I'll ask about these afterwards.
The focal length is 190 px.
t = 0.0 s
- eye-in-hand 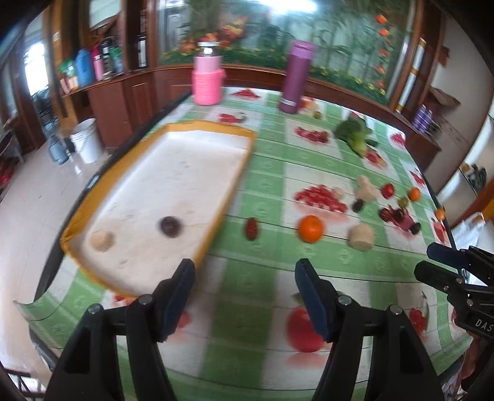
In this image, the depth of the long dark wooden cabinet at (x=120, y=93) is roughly 940 mm.
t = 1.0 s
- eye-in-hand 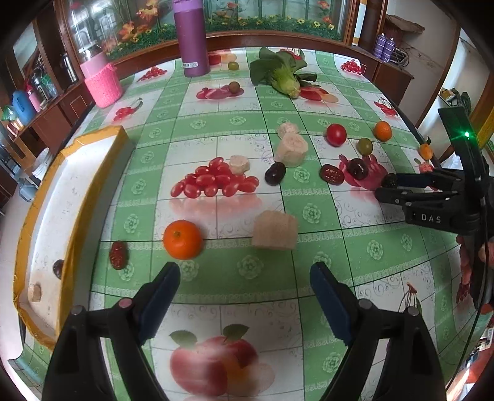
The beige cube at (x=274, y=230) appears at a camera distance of 146 mm.
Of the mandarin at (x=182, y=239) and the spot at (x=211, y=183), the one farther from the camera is the spot at (x=211, y=183).
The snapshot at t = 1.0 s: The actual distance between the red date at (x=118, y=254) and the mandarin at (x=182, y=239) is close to 76 mm.
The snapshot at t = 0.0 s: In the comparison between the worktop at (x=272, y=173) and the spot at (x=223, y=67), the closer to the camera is the worktop at (x=272, y=173).
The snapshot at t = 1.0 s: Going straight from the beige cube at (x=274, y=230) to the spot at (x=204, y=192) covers 91 mm.
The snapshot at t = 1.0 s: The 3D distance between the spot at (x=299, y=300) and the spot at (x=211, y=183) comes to 147 mm.
